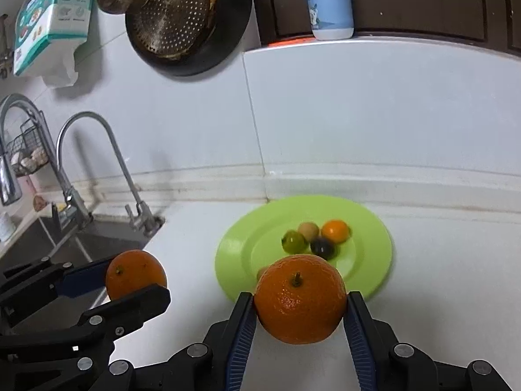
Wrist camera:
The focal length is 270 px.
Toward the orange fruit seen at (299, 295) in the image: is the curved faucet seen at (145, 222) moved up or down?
down

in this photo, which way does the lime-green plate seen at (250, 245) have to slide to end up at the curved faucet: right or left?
left

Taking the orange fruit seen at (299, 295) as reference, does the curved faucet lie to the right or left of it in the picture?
left

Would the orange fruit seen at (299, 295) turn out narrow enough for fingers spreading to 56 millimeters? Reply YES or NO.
YES

